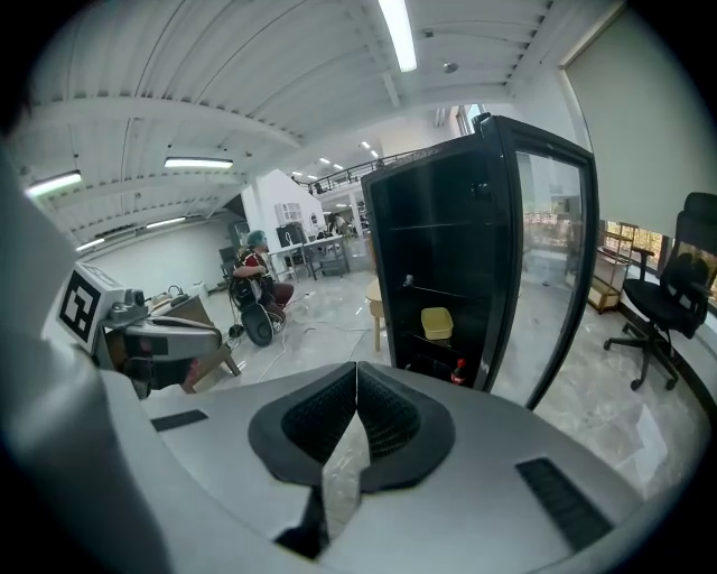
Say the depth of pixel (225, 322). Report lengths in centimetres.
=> 225cm
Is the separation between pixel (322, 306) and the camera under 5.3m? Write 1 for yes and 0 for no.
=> 1
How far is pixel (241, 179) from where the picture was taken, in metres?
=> 3.32m
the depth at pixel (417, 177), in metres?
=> 0.37m
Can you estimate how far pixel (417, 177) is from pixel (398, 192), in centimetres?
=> 8cm
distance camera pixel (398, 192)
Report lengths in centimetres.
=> 44cm
